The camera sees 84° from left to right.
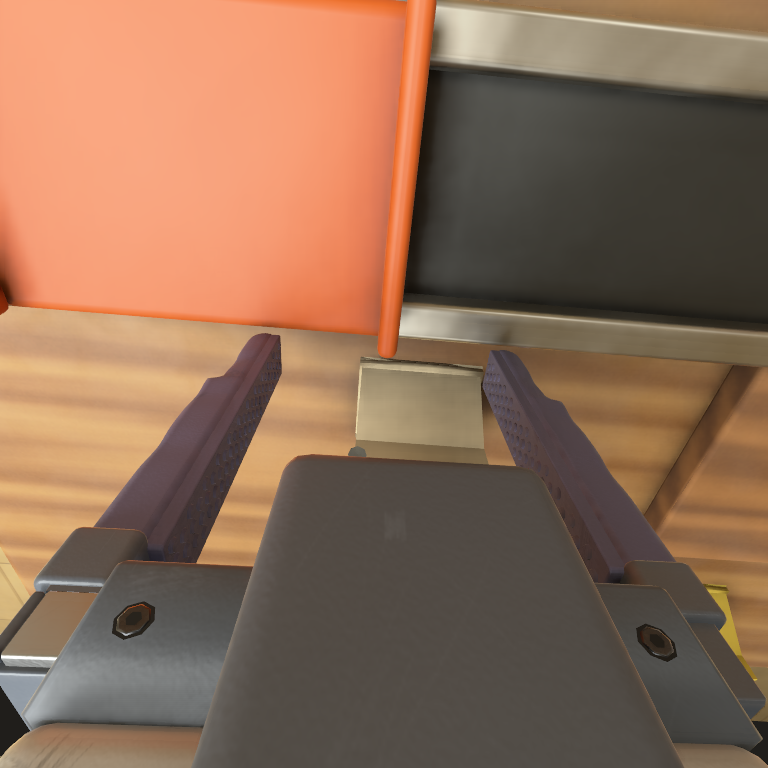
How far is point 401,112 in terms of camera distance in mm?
112

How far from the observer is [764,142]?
14.7cm

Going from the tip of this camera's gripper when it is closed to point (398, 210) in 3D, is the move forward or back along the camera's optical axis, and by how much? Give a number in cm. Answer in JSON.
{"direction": "back", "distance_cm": 4.4}

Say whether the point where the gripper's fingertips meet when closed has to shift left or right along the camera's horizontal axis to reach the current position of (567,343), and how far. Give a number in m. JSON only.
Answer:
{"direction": "right", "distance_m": 0.074}

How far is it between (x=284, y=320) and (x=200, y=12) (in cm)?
8.9

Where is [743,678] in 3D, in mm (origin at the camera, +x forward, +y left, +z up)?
(63, -54, -44)

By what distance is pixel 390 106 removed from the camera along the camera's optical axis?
0.124 metres

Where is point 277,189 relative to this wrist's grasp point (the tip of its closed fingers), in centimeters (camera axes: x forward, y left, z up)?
(-3.2, 3.4, 5.3)

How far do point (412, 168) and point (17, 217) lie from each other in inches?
5.20

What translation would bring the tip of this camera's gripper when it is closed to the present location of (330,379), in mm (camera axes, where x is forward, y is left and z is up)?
(45, 27, -7)

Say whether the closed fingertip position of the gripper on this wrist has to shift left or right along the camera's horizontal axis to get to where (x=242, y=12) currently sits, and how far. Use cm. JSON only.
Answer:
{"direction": "left", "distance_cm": 3.8}

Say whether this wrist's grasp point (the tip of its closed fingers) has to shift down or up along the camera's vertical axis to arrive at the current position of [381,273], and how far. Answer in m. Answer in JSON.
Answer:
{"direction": "up", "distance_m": 0.030}

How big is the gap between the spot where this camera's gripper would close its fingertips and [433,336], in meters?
0.022

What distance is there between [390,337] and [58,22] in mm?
126

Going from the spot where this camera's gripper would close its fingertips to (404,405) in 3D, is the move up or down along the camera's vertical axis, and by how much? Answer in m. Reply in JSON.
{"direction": "down", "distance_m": 0.019}

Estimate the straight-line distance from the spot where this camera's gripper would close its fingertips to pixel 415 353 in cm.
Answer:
4.0

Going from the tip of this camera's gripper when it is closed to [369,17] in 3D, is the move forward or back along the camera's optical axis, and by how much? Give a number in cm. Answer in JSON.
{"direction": "back", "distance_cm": 5.5}

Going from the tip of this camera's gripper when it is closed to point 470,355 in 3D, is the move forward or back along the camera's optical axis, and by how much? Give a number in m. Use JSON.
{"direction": "forward", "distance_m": 0.037}

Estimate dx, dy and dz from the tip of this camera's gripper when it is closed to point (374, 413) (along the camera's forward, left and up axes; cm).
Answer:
(2.6, 0.5, -2.2)

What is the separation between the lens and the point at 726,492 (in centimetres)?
23.0
